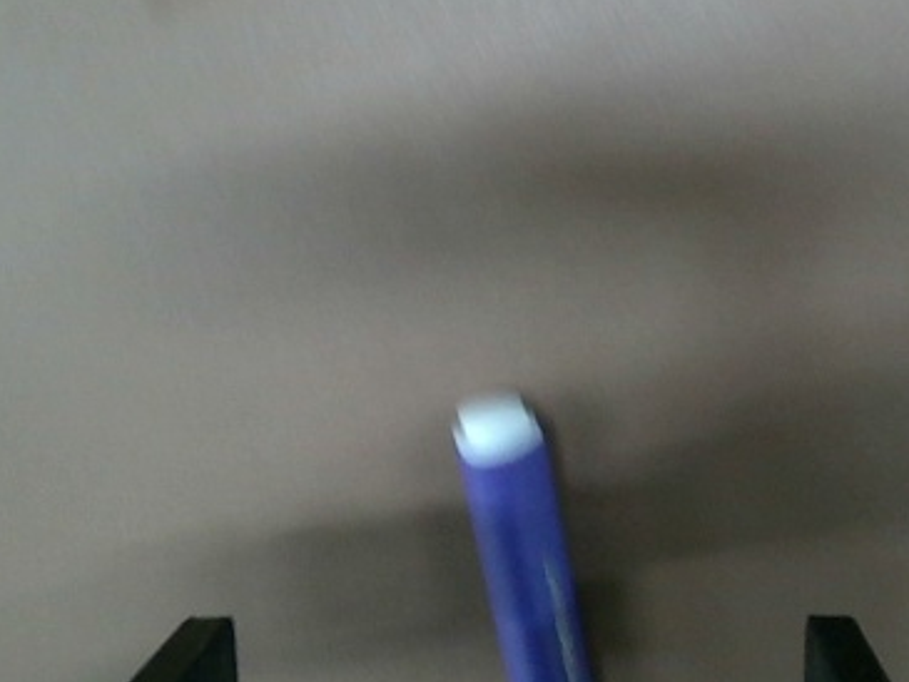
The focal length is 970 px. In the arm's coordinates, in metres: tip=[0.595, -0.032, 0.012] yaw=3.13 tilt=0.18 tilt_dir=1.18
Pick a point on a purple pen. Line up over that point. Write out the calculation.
Purple pen: at (539, 625)
Going straight down, the gripper lands at: (531, 597)
Offset right in the picture ≈ 0.001 m
Offset up in the picture ≈ -0.006 m
Picture right, in the arm's axes = (cos(yaw), sin(yaw)) = (cos(3.13), sin(3.13)) = (-1.000, 0.012)
Picture up, in the arm's axes = (-sin(yaw), cos(yaw)) = (-0.012, -1.000)
Move = offset right * picture right + offset up * picture up = 0.001 * (-1.000, 0.012) + (-0.006) * (-0.012, -1.000) = (-0.001, 0.006) m
New position = tip + move = (0.595, -0.032) + (-0.001, 0.006) = (0.594, -0.026) m
Distance to move = sqrt((-0.001)^2 + 0.006^2) = 0.006 m
Already lined up (within 0.02 m)? 0.006 < 0.02, so yes
